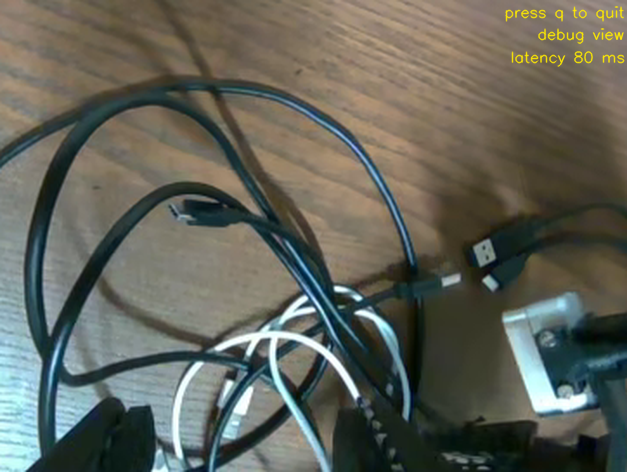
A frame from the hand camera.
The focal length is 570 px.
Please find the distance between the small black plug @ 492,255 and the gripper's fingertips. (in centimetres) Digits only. 25.2
